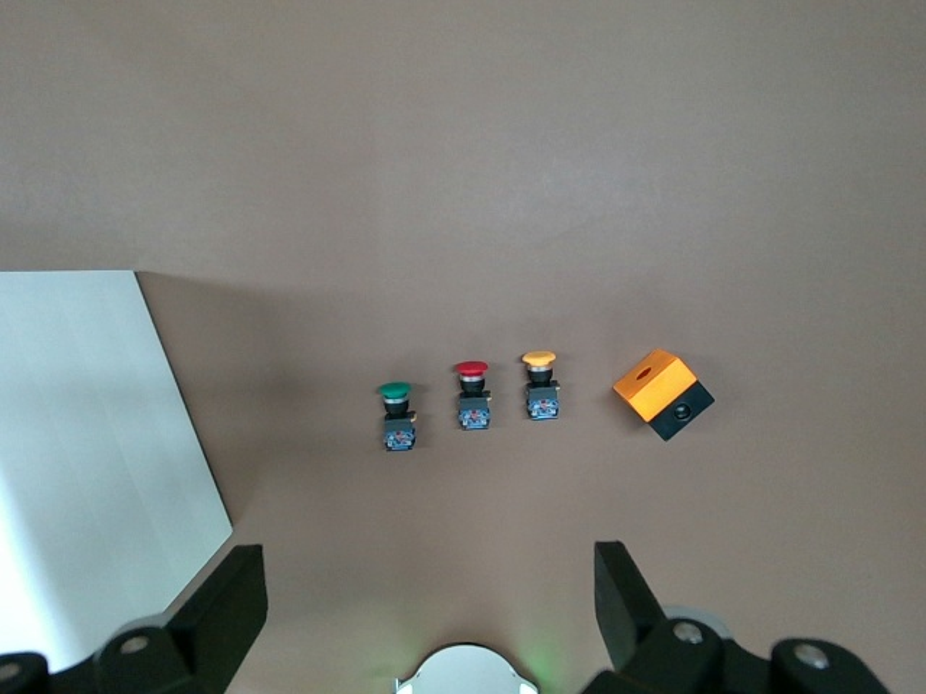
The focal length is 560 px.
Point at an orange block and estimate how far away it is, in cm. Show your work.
Pixel: (660, 376)
Opposite edges: (630, 404), (681, 360)
Span in pixels = √((681 - 630)² + (404 - 360)²) = 67 px
Real span ≈ 7.1 cm
Depth = focal length × real span / span in pixels = 560 × 7.1 / 67 = 59.3 cm
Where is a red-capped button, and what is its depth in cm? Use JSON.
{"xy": [468, 367], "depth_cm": 65.3}
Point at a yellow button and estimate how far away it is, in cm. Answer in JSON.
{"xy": [536, 357], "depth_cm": 64.9}
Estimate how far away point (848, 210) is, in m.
0.64
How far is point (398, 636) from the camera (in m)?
0.74
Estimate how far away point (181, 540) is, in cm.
61.0
